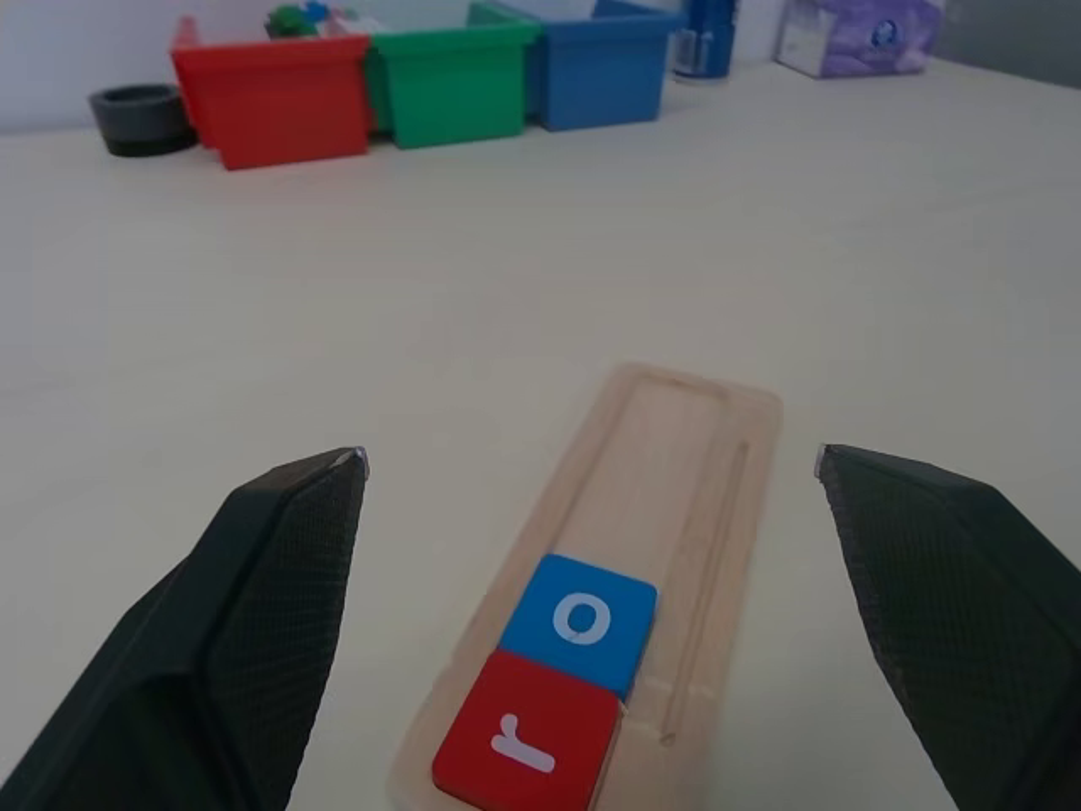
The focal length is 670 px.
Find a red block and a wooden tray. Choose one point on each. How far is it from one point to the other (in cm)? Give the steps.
Red block: at (527, 742), depth ~ 13.8 cm
Wooden tray: at (654, 494), depth ~ 20.4 cm
Offset in the image plane ~ 5.8 cm
Depth offset = 20.4 - 13.8 = 6.6 cm
Straight-line distance = sqrt(offset in the image plane**2 + depth offset**2) = sqrt(5.8**2 + 6.6**2) = 8.8 cm
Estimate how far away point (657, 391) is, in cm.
24.5
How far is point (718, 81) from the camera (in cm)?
66.1
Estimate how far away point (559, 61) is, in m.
0.490
